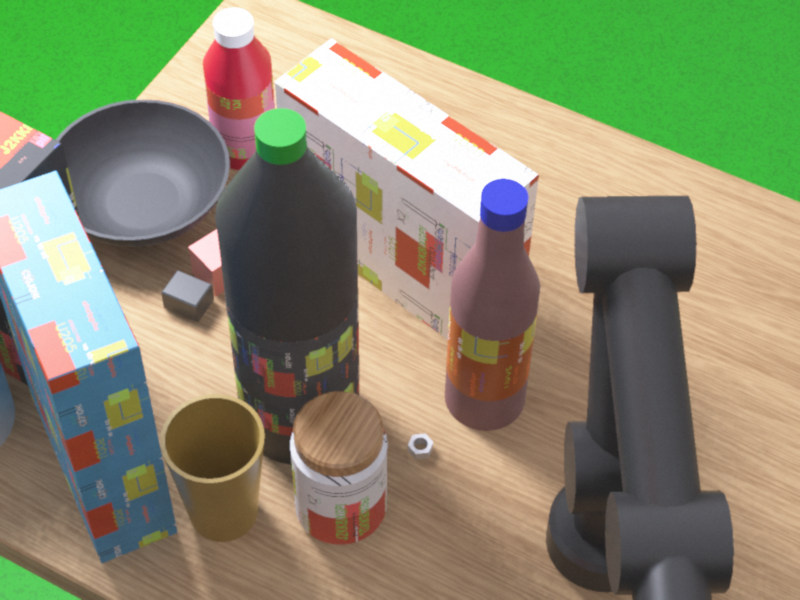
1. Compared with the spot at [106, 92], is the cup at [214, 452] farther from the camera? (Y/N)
N
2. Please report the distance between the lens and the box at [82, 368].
95.1 centimetres
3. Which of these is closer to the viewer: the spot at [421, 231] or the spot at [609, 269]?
the spot at [609, 269]
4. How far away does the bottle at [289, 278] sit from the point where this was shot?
99.9 centimetres
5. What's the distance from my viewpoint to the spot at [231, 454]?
113.8 centimetres
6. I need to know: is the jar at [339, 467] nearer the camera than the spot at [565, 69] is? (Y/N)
Y
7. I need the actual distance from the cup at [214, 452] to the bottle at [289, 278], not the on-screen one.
19.2 centimetres
